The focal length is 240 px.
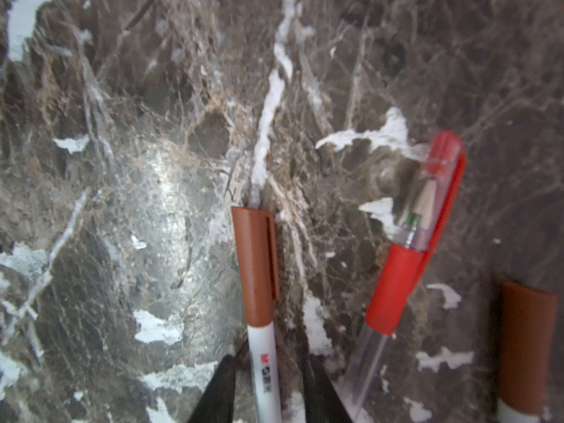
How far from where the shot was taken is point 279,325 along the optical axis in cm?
9.8

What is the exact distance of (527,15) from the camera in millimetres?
80

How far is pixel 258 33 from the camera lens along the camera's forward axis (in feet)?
0.274

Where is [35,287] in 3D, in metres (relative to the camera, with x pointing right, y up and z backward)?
(-0.113, -0.032, -0.101)

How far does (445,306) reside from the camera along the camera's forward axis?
0.306ft

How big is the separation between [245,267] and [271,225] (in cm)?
1.7

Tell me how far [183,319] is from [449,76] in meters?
0.131

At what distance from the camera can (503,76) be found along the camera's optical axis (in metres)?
0.082

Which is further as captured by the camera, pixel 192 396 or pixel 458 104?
pixel 192 396

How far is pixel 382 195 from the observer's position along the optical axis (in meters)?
0.089

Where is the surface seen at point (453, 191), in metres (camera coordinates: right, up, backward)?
(0.056, 0.006, -0.081)

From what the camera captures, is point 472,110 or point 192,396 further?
point 192,396

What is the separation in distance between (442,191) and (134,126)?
113 mm

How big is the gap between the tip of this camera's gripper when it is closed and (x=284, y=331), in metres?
0.010

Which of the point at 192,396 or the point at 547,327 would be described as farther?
the point at 192,396

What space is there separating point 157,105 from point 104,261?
6.6cm

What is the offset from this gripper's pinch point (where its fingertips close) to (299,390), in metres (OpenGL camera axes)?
(0.014, -0.020, -0.007)

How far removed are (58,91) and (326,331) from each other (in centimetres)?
14.0

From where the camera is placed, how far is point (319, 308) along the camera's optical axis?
0.096 m

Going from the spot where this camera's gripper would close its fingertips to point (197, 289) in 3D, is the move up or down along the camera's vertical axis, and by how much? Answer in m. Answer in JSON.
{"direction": "up", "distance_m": 0.020}

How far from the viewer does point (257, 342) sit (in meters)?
0.088

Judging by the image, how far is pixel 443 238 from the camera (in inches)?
3.54

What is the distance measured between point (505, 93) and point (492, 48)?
1.4 centimetres

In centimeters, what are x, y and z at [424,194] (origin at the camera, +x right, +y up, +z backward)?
(4.7, 0.5, -8.2)

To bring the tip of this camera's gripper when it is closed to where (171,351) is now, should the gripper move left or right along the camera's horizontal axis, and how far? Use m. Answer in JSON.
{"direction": "left", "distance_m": 0.042}
